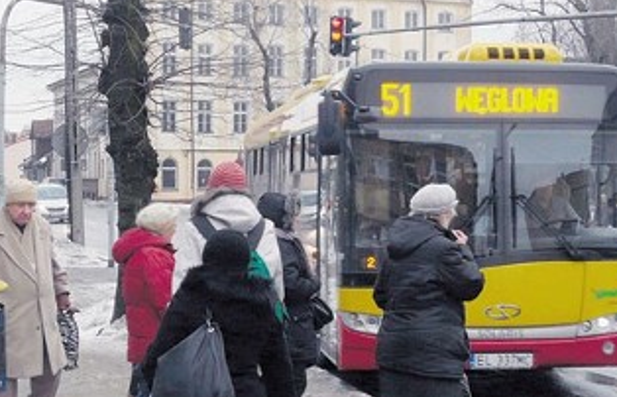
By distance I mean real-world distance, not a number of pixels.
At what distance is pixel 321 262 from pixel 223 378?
26.5 feet

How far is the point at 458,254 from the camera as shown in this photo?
681 centimetres

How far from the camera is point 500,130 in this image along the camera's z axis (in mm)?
12248

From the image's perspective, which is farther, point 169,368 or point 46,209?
point 46,209

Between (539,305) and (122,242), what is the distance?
4512mm

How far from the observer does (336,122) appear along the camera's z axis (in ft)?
38.5

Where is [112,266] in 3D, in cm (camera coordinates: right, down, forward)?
(-391, 135, 2893)

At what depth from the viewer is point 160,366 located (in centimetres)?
559

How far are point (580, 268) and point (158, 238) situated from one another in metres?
4.68

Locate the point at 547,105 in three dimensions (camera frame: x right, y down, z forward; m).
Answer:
(2.05, -0.80, 12.36)

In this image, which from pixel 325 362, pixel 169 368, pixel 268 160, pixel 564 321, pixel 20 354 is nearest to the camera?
pixel 169 368

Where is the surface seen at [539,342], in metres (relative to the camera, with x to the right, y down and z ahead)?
(1.93, 1.21, 12.03)

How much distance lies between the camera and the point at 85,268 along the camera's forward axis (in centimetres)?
2889

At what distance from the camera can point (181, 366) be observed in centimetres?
549

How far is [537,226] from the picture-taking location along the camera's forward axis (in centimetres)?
1208

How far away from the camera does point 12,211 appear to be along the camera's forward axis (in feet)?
30.0

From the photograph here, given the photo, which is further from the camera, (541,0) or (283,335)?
(541,0)

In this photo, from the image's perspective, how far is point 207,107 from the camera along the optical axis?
23.6 meters

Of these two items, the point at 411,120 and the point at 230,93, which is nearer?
the point at 411,120

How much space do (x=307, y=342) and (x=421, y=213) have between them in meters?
1.49

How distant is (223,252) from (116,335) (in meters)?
10.5

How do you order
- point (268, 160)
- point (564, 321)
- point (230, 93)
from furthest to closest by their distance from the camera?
1. point (230, 93)
2. point (268, 160)
3. point (564, 321)

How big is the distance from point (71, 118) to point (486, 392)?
1180 centimetres
